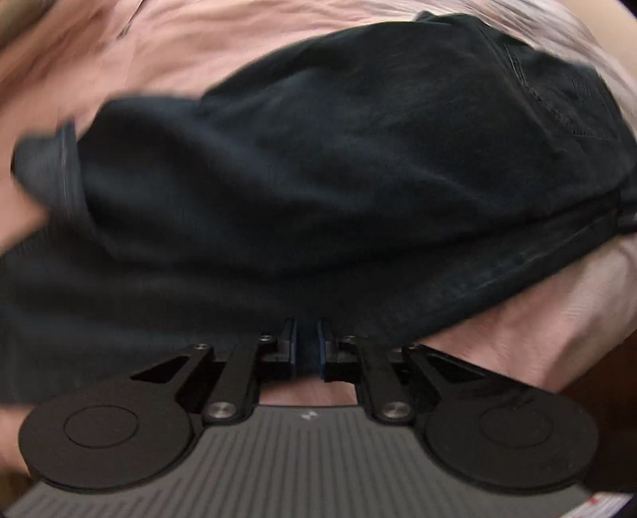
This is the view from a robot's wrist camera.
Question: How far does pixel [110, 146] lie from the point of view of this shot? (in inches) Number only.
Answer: 6.2

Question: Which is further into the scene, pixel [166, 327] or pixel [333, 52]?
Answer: pixel [333, 52]

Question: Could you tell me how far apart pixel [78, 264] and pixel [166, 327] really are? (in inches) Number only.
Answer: 3.2

